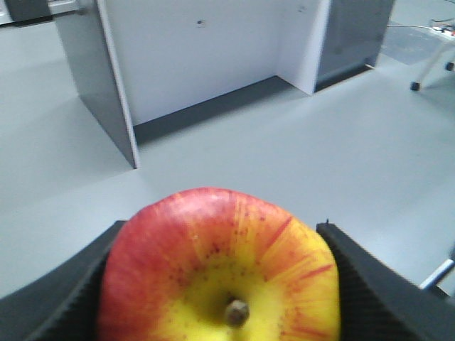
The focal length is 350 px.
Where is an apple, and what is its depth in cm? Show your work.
Pixel: (210, 264)
Edges: (106, 264), (335, 264)
Apparent span = 335 - 106 = 229 px
Real span ≈ 6.1 cm
Depth = focal length * real span / apparent span = 350 * 6.1 / 229 = 9.3 cm
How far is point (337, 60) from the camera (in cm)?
216.6
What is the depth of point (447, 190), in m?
1.565
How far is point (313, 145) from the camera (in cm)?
179.3
